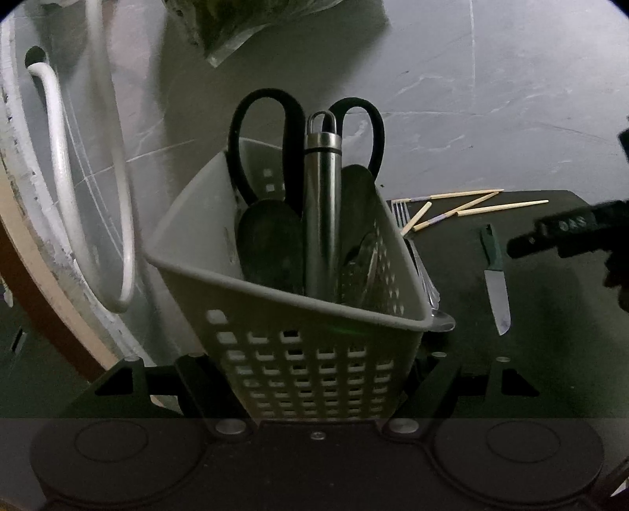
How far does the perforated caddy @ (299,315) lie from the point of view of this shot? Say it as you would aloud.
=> three inches
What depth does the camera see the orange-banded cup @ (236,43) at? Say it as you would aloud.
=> no orange-banded cup in this image
